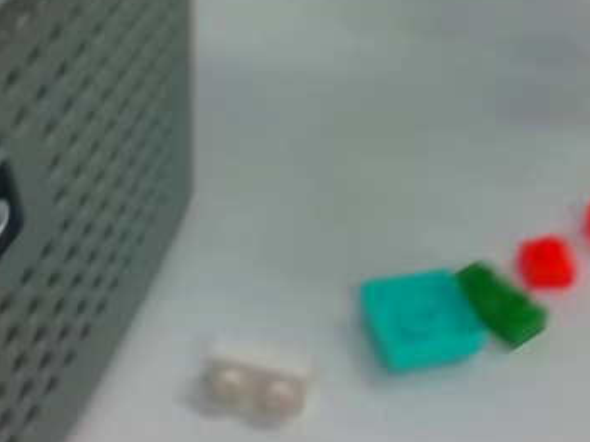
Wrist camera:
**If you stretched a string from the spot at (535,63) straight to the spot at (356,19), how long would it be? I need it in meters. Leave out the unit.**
0.087

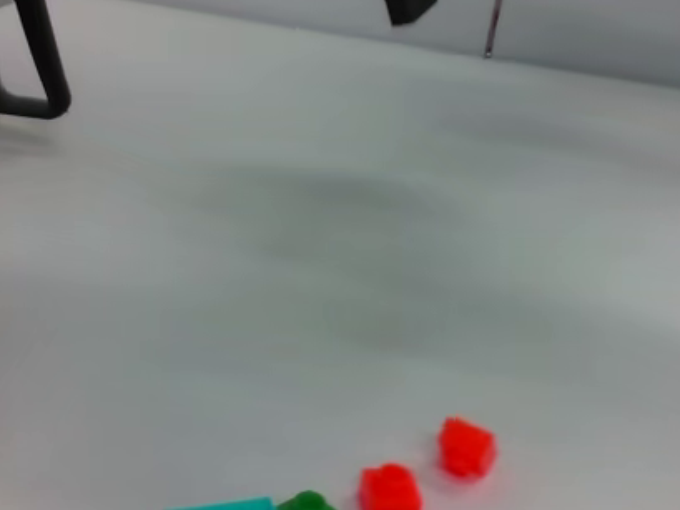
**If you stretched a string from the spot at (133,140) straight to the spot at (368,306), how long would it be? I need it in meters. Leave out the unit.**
0.198

